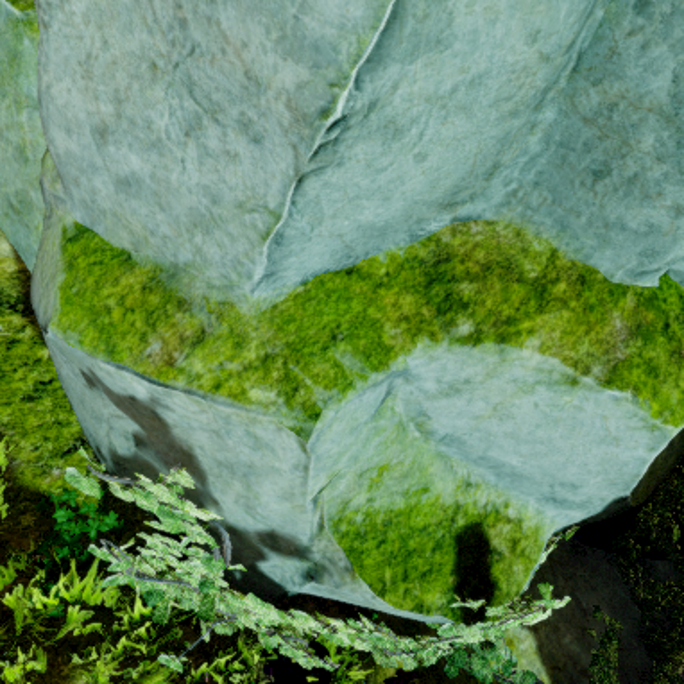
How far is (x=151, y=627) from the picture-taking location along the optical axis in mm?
3929

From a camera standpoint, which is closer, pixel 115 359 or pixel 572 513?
pixel 115 359

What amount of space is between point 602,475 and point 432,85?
2.61 meters

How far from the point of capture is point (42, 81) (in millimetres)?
3494

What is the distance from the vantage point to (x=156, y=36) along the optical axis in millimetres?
2831

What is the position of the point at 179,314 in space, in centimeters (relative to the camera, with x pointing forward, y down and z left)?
(345, -15, 96)

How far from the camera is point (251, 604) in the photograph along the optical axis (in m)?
3.32

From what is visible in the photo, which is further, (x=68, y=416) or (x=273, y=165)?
(x=68, y=416)

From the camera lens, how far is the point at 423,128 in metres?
2.70

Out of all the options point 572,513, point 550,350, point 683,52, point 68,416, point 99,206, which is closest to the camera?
point 683,52

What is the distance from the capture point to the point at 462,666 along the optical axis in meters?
4.67

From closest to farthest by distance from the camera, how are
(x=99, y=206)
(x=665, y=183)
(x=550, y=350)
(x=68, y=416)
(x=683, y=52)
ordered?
(x=683, y=52) < (x=665, y=183) < (x=550, y=350) < (x=99, y=206) < (x=68, y=416)

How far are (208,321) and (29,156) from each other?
10.5 feet

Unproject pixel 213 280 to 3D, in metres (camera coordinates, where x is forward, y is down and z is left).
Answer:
(3.37, -0.35, 0.74)

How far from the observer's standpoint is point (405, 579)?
371 centimetres

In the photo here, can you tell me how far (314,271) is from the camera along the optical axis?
3.33 meters

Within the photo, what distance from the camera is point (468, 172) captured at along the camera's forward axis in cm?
308

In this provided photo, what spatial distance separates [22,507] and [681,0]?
4.95 metres

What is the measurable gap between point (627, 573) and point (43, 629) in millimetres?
5437

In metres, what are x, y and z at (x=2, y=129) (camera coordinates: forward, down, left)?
(5.40, -1.90, 3.06)

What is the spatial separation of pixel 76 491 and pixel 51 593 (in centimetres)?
81

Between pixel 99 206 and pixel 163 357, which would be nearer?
pixel 163 357

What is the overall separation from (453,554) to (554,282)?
198 cm
